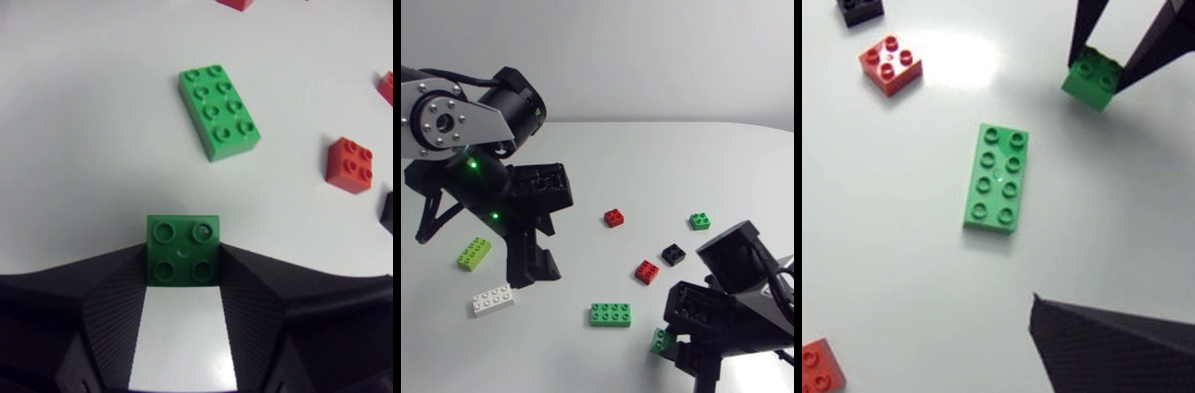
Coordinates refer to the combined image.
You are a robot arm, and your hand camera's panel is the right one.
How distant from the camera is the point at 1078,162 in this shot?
0.271m

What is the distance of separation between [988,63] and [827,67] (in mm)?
119

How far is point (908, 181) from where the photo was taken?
25.1cm

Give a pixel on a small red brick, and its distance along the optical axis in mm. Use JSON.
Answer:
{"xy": [811, 371], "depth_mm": 197}

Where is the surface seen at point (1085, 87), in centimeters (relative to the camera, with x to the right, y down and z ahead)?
(5.7, -6.8, 24.4)

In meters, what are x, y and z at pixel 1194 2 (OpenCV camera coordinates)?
(0.114, -0.104, 0.182)

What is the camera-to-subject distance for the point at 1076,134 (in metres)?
0.276

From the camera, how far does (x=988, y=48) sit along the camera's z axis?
28.3 centimetres

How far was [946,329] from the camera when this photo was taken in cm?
23.4

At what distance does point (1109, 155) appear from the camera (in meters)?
0.276

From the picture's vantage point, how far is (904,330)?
23.0 cm

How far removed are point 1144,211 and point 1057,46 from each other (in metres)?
0.138

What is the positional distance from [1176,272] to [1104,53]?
0.173 metres

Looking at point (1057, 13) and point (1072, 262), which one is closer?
point (1072, 262)

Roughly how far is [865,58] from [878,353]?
0.194 metres

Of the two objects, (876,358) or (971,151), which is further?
(971,151)

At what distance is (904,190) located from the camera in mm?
250

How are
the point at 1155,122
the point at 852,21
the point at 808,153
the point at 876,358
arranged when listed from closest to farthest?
the point at 876,358
the point at 808,153
the point at 852,21
the point at 1155,122
